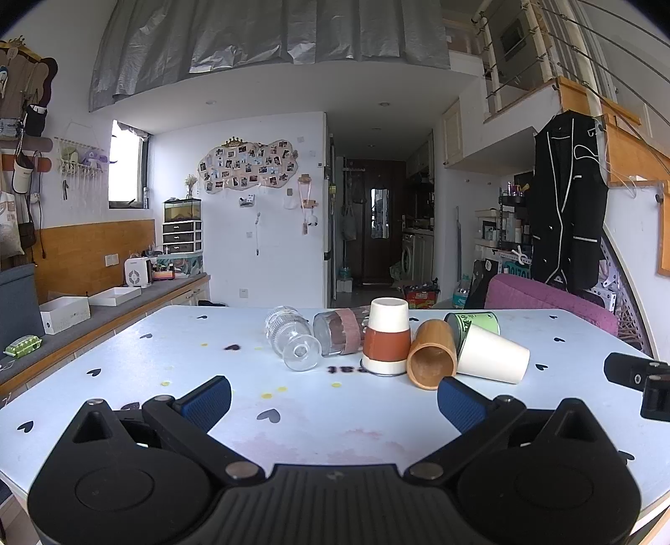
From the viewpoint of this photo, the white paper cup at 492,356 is 0.40 metres away.
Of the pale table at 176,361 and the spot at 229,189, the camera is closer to the pale table at 176,361.
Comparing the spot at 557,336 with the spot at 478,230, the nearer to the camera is the spot at 557,336.
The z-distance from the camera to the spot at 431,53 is 1.31 metres.
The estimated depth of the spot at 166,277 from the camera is 2.23 metres.
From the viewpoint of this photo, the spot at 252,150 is 2.38 metres away.
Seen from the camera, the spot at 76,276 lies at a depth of 1.58 metres.
